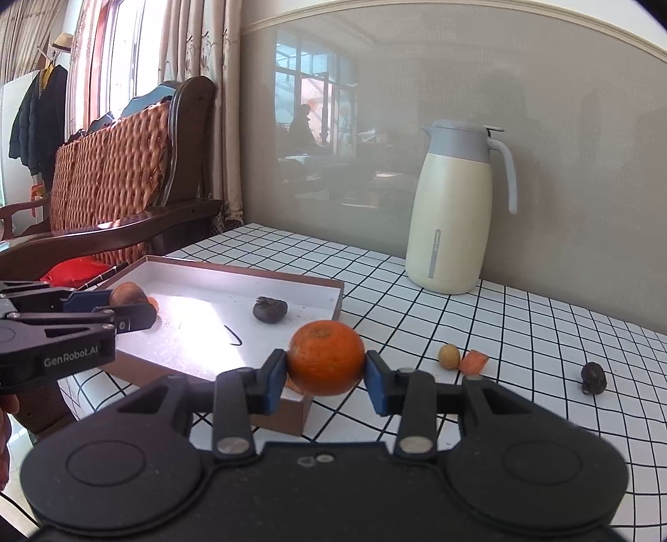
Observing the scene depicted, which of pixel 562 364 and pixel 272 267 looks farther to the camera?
pixel 272 267

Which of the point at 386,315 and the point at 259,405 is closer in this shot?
the point at 259,405

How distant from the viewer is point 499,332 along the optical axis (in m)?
0.383

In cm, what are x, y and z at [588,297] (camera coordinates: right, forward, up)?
(50.5, 44.1, -2.8)

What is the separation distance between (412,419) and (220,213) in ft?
2.726

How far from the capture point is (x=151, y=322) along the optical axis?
192 millimetres

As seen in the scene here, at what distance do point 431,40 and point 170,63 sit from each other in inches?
28.87

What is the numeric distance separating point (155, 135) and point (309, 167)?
0.418 m

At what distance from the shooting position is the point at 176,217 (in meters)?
0.641

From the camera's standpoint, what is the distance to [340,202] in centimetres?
66.7

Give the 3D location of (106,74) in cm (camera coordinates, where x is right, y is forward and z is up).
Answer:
(-141.5, 127.0, 134.4)

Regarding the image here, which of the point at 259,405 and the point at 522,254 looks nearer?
the point at 259,405

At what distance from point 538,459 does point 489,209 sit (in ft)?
1.498

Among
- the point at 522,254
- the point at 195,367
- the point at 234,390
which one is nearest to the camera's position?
the point at 234,390

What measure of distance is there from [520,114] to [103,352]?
0.631 metres

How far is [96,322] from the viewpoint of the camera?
138 mm

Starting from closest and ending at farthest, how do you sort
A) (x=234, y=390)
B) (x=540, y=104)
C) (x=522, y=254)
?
(x=234, y=390)
(x=540, y=104)
(x=522, y=254)

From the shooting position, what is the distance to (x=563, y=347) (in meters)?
0.342

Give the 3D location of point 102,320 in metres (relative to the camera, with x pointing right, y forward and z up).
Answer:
(-0.126, 0.141, -0.021)

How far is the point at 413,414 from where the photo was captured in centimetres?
7.0

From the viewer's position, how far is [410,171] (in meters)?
0.562

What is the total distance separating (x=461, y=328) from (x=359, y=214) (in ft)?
1.163

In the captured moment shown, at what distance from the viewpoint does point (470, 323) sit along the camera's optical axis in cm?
40.1
